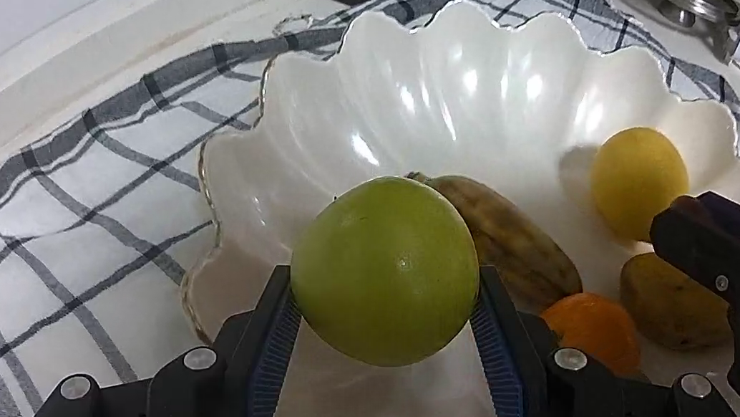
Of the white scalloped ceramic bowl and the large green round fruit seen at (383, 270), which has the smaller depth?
the large green round fruit
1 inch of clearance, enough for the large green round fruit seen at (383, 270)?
nope
